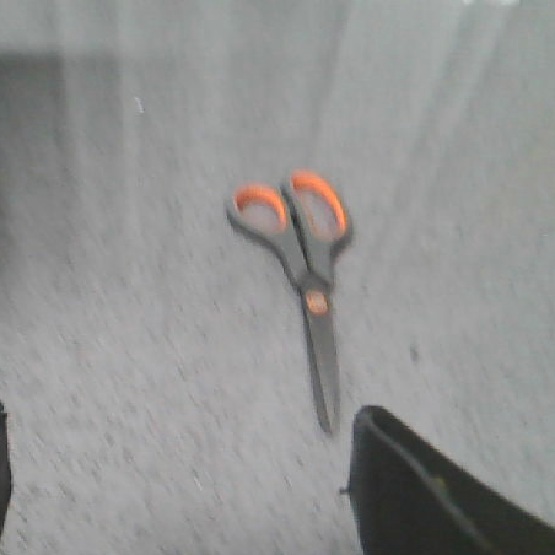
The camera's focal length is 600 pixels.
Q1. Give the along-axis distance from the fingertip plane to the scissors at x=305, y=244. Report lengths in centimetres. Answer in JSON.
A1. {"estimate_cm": 25.6}

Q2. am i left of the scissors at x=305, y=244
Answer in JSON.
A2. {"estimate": true}

